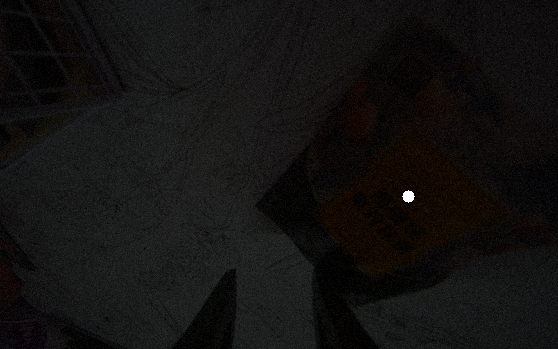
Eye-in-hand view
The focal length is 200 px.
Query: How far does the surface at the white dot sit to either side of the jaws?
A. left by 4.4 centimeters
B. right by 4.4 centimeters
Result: B
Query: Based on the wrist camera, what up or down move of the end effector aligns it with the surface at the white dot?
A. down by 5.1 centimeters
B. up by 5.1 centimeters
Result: B
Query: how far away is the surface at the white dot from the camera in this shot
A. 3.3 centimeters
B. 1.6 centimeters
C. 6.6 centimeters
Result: C
